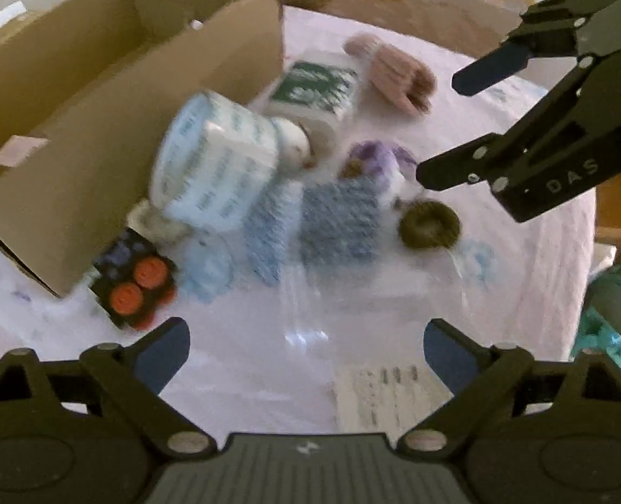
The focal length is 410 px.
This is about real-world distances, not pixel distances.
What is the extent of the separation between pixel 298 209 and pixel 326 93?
4.49 inches

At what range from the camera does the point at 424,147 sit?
0.303 metres

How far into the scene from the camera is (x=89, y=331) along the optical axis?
9.15 inches

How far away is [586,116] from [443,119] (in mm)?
235

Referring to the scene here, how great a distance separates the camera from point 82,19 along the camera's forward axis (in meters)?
0.331

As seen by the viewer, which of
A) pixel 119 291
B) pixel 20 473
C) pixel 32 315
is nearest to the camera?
pixel 20 473

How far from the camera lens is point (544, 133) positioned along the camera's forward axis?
0.391 feet

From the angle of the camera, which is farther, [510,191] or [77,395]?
[510,191]

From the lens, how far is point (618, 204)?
2.292 feet

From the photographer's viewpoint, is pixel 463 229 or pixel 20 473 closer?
pixel 20 473

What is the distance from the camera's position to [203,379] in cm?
21.7

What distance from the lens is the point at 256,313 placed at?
23.8cm

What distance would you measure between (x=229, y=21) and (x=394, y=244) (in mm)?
200

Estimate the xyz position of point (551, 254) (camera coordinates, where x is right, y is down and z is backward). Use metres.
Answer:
(0.168, 0.004, -0.246)

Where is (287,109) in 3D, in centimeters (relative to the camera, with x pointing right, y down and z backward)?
(-1.6, -10.2, -27.6)

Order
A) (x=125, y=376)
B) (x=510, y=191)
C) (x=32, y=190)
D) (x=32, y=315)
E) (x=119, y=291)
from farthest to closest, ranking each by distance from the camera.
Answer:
(x=32, y=315)
(x=119, y=291)
(x=32, y=190)
(x=510, y=191)
(x=125, y=376)

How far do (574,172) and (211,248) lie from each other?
0.218m

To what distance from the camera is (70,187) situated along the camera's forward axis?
0.685ft

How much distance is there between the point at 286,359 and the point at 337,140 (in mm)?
158

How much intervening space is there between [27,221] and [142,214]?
3.58 inches

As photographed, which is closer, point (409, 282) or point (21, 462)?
point (21, 462)

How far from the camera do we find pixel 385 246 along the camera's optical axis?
0.844 ft

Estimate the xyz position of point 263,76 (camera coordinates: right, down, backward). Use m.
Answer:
(-0.042, -0.157, -0.335)
